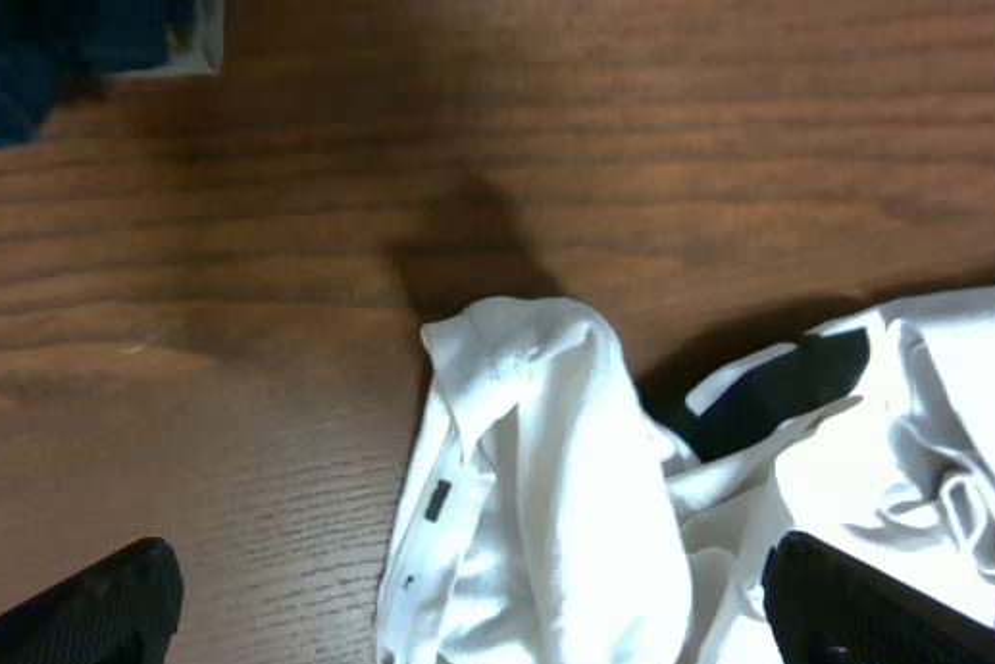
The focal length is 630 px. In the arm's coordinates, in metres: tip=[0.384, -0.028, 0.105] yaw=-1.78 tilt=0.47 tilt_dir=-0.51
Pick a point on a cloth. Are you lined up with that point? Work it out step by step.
Cloth: pixel (886, 435)
Where the gripper would land: (420, 447)
Gap right in the image: about 0.159 m
Gap up in the image: about 0.003 m
Image right, in the arm's axes = (cos(yaw), sin(yaw)) = (cos(-1.78), sin(-1.78)) = (-0.208, -0.978)
Image up, in the arm's axes = (-sin(yaw), cos(yaw)) = (0.978, -0.208)
Move = gap right * image right + gap up * image up = 0.159 * (-0.208, -0.978) + 0.003 * (0.978, -0.208) = (-0.030, -0.156) m
New position = tip + move = (0.384, -0.028) + (-0.030, -0.156) = (0.354, -0.184) m
Length of the move = sqrt((-0.030)^2 + (-0.156)^2) = 0.159 m
Lined up (within 0.02 m)? 0.159 >= 0.02, so no
